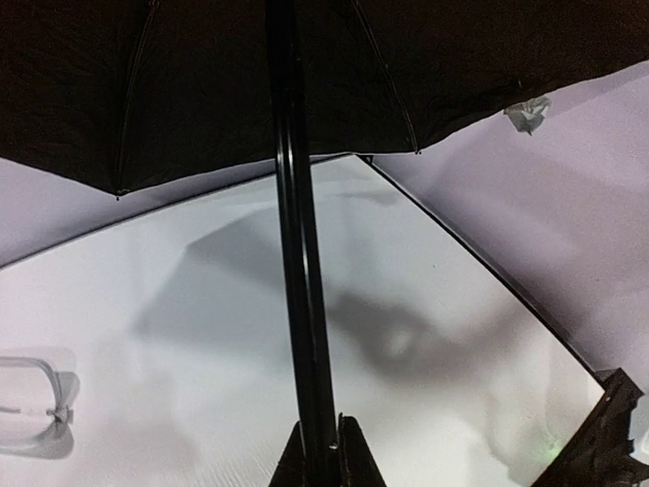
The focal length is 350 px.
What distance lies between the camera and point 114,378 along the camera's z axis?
1.246 ft

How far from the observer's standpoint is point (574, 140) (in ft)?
1.34

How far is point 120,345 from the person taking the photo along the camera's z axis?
41.4 cm

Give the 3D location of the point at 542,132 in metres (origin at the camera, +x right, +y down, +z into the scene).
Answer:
(0.334, -0.169, 0.454)

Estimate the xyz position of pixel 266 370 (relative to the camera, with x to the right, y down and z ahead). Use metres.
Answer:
(-0.070, 0.156, 0.411)

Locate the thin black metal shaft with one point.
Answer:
[297, 254]

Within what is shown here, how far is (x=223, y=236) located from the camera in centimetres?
57.1

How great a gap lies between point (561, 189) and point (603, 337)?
25.4 cm

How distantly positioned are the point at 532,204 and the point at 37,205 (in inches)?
34.02

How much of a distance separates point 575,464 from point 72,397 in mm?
650

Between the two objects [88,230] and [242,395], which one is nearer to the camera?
[242,395]

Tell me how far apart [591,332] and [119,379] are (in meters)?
0.71

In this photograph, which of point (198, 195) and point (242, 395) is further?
point (198, 195)

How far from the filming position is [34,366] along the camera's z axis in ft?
1.20

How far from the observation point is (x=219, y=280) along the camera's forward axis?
1.665ft

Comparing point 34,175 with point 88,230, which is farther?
point 88,230

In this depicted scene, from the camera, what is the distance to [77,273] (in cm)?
49.3

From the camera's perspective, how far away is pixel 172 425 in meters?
0.35
